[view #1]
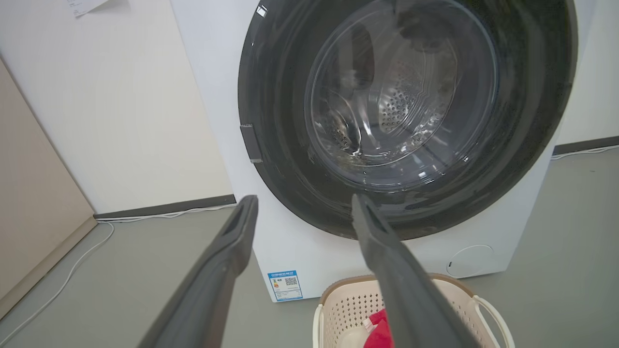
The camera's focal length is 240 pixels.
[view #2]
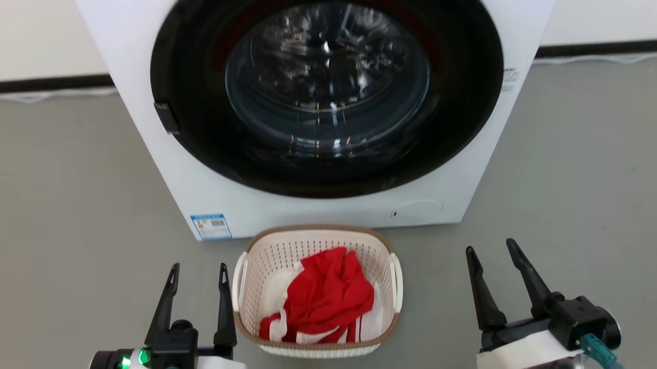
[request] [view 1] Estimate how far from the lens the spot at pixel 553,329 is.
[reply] About 47.8 centimetres.
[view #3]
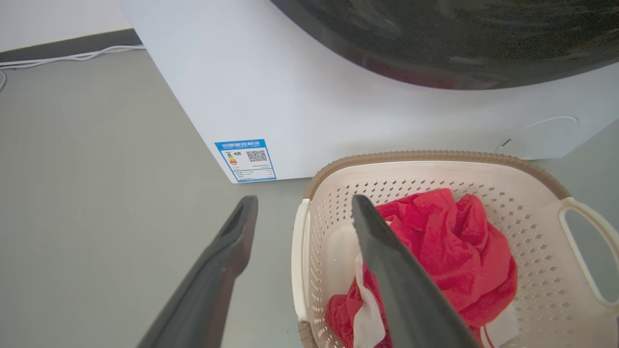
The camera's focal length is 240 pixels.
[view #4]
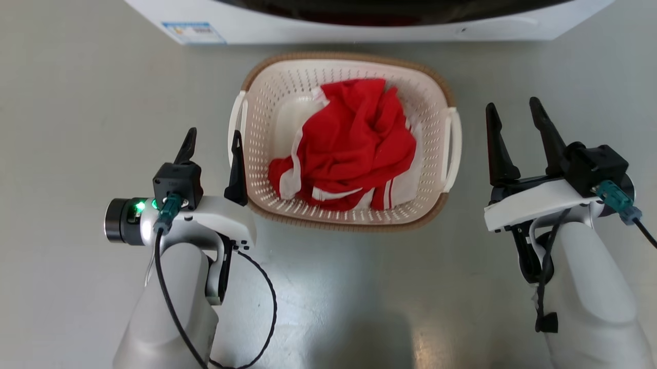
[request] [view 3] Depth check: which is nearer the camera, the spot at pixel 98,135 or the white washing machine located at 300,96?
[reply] Pretty sure it's the white washing machine located at 300,96.
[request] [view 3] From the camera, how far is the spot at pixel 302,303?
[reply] I'd say 20.9 centimetres.
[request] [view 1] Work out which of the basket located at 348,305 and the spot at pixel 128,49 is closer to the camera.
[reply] The closer one is the basket located at 348,305.
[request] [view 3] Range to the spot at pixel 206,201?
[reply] About 44.5 centimetres from the camera.
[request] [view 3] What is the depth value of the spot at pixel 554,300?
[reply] Close to 24.5 centimetres.
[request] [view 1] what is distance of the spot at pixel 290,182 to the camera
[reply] Its depth is about 41.9 centimetres.
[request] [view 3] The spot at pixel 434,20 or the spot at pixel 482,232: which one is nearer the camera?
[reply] It's the spot at pixel 434,20.
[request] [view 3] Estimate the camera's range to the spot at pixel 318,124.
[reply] That's 30.6 centimetres.
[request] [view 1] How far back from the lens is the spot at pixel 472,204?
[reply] 44.2 centimetres.
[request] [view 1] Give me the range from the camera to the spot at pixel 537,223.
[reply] It's roughly 75.7 centimetres from the lens.
